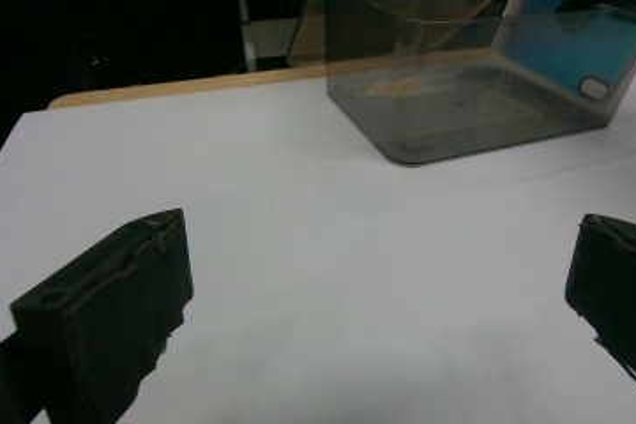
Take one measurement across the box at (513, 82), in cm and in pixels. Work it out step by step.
Physical span ≈ 25.4 cm
Edge pixels: (327, 82), (629, 82)
Span in pixels = 629 - 327 = 302 px
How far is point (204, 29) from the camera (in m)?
1.466
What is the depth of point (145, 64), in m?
1.512
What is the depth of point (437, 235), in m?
0.225
